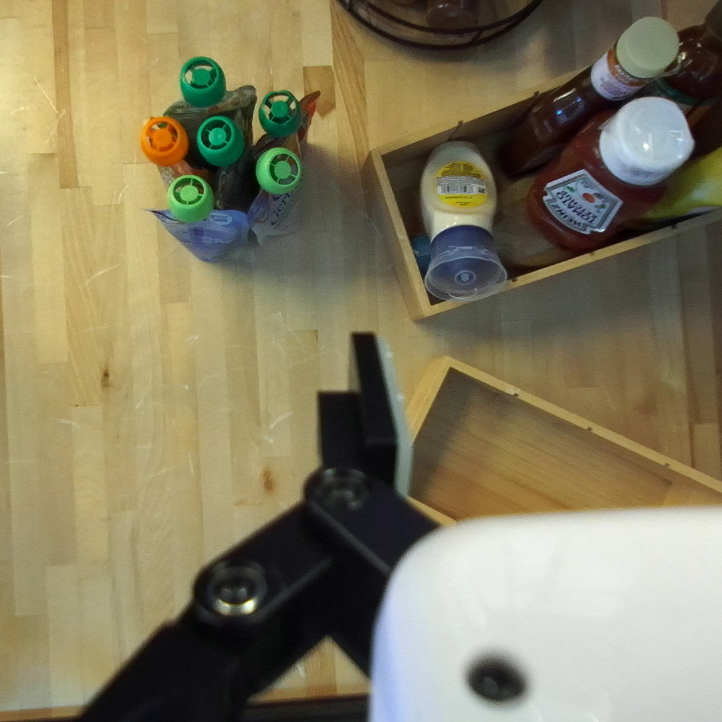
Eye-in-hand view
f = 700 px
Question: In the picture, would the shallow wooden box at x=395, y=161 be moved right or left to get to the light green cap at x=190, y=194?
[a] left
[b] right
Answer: [a] left

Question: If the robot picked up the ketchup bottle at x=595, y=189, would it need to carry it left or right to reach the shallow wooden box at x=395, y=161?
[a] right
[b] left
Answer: [b] left

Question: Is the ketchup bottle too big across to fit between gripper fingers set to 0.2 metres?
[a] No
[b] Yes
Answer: [a] No

